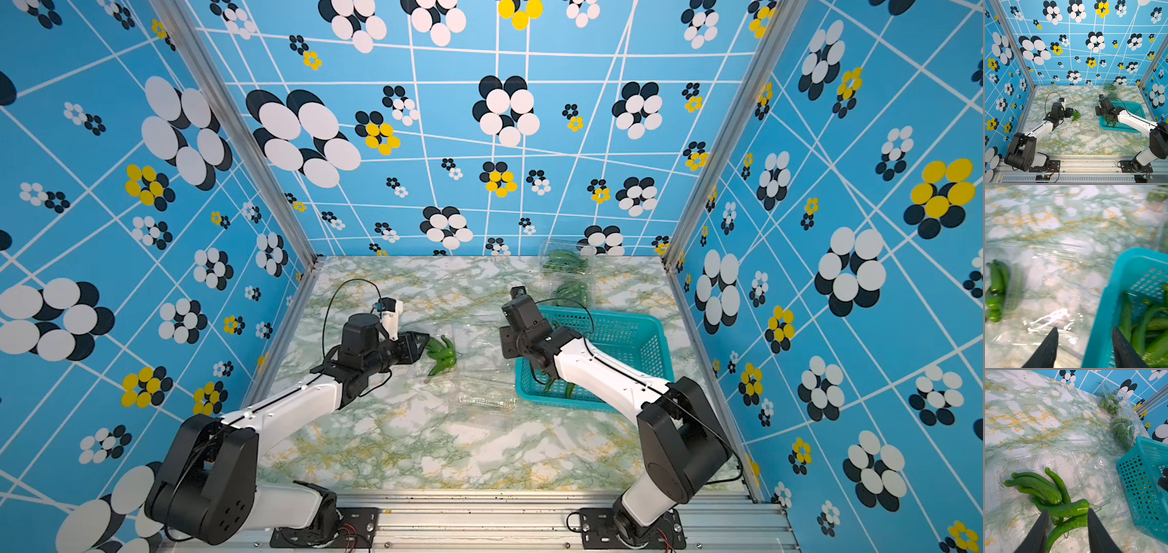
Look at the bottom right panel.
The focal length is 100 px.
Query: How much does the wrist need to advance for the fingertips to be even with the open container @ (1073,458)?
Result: approximately 18.7 centimetres
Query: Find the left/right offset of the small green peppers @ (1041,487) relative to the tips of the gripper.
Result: 4.4 centimetres left
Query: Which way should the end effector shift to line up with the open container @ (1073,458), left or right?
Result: right
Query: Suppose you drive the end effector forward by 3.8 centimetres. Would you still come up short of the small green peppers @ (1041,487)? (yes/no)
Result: yes
